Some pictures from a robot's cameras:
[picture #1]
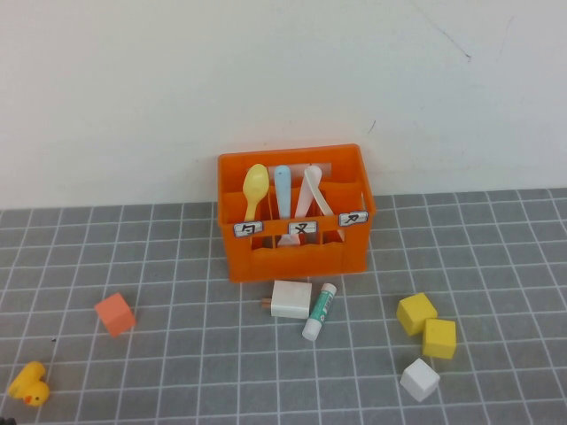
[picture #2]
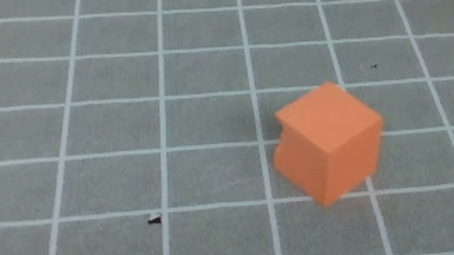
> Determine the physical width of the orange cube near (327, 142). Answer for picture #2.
It's about 55mm across.
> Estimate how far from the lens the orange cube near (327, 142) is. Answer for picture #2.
Maybe 370mm.
